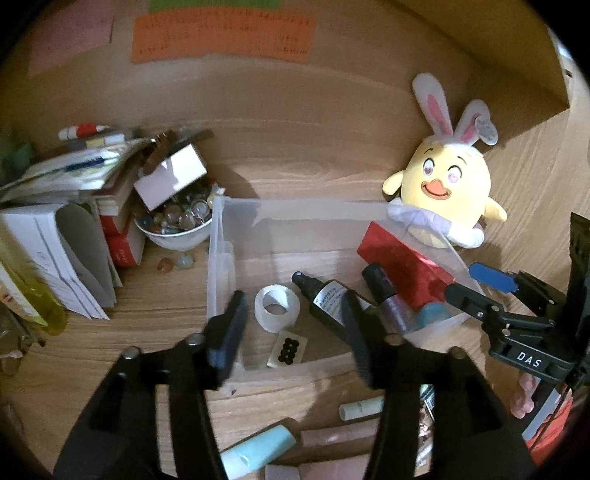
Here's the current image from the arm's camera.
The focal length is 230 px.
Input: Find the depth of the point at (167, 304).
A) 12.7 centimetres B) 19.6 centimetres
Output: B
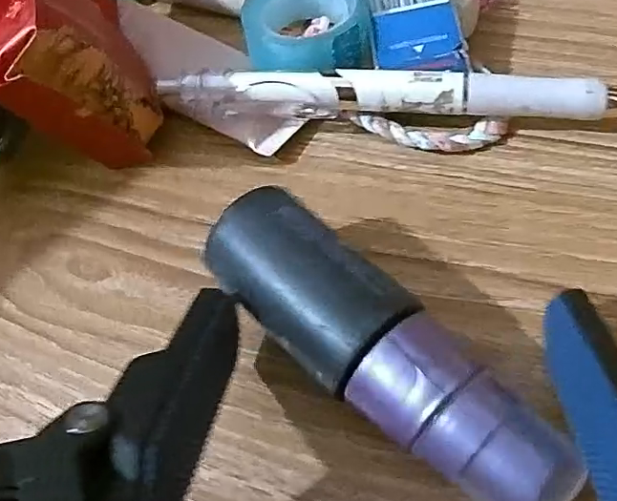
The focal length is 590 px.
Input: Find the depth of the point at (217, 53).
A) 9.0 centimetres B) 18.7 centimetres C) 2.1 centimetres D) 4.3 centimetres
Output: B
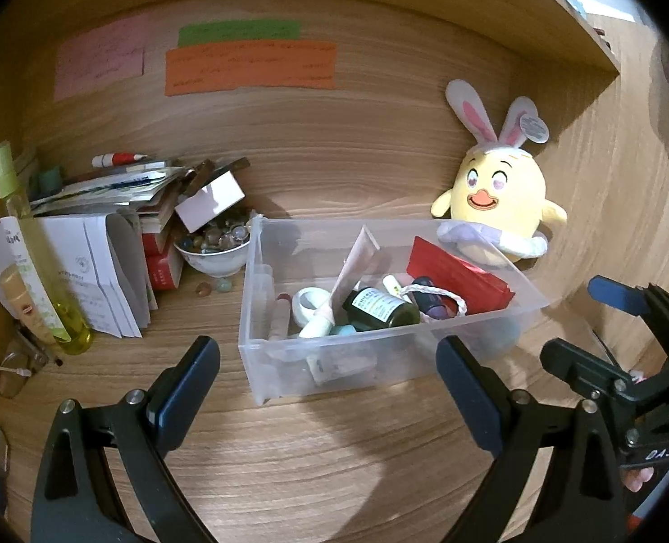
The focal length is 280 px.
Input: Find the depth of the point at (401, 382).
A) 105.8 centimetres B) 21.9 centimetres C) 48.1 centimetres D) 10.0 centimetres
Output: B
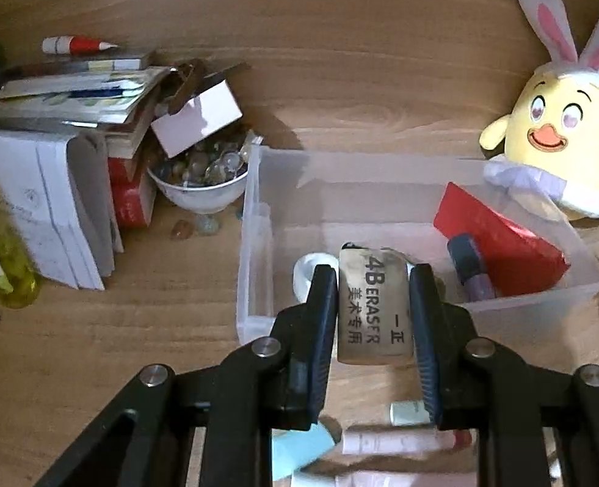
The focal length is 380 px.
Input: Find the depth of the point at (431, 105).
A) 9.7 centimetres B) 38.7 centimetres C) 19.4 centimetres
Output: B
